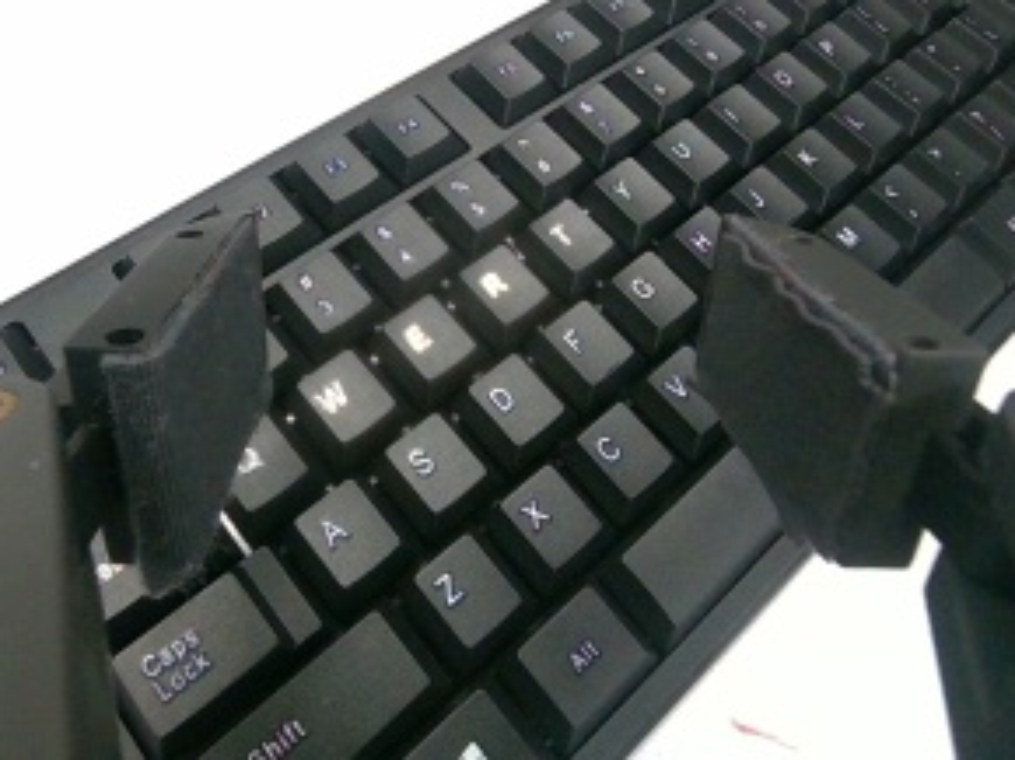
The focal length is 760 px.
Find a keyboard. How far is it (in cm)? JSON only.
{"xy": [862, 82], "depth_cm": 19.3}
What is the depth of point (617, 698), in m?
0.119
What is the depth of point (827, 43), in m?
0.191
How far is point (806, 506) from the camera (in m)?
0.085
